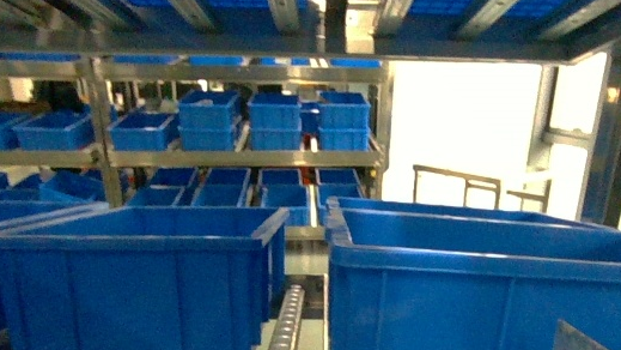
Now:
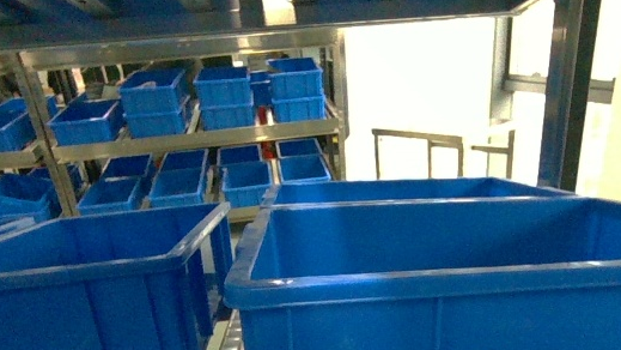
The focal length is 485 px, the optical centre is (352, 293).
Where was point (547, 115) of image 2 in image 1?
[594, 158]
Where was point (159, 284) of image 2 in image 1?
[239, 262]
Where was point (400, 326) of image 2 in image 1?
[476, 300]
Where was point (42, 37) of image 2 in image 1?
[151, 45]
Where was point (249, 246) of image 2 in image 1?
[338, 228]
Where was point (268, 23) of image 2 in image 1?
[348, 51]
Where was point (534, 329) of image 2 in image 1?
[590, 318]
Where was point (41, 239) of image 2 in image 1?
[116, 221]
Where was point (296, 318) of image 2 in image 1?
[389, 281]
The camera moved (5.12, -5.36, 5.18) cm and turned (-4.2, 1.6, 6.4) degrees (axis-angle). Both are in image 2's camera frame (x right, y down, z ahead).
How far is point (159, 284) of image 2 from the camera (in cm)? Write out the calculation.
Same point in image 1: (239, 262)
Lens distortion: small
Without the rotation = (239, 262) rotated by (4.2, -1.6, -6.4) degrees = (219, 240)
Shift in x = 219 - 159 = 60 px
Pixels from centre = 219 - 352 = -133 px
Depth = (focal length · move right - pixels from centre · move ahead) / shift = (485 · 5.12 - (-133) · 5.18) / 60 = (2483.2 - (-688.94)) / 60 = 3172.14 / 60 = 52.9 cm
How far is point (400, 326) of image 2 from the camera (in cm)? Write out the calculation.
Same point in image 1: (476, 300)
Lens distortion: small
Without the rotation = (476, 300) rotated by (4.2, -1.6, -6.4) degrees = (460, 251)
Shift in y = 251 - 326 = -75 px
Pixels from centre = 251 - 293 = -42 px
Depth = (focal length · move down - pixels from centre · move ahead) / shift = (485 · (-5.36) - (-42) · 5.18) / (-75) = (-2599.6 - (-217.56)) / (-75) = -2382.04 / (-75) = 31.8 cm
